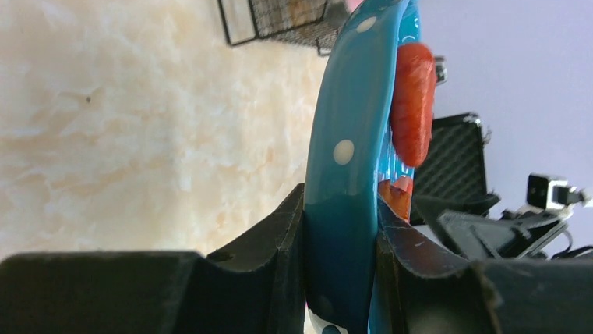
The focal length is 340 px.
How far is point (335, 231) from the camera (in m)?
0.097
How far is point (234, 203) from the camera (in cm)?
35.0
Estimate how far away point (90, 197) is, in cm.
22.4
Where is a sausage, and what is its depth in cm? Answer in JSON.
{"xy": [411, 111], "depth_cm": 13.9}
